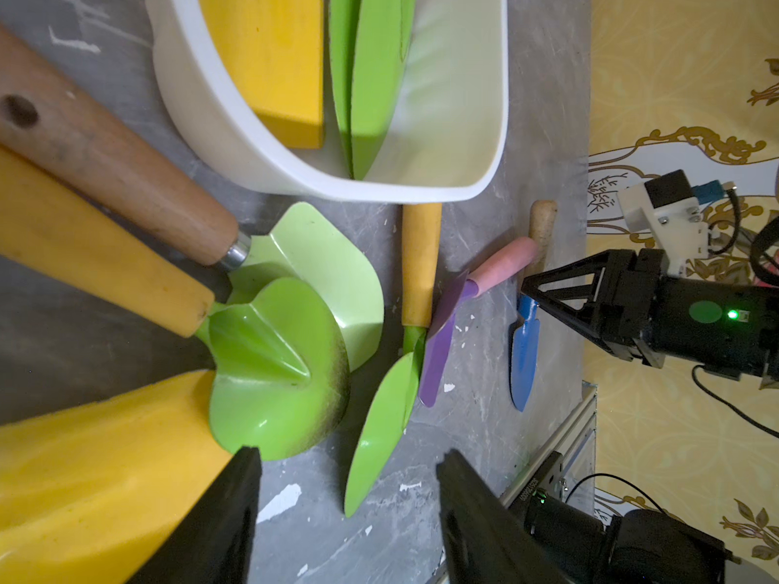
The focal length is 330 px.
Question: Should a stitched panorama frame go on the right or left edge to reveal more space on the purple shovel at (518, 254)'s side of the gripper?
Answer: Right

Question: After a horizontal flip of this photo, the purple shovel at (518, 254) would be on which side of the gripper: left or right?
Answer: Left

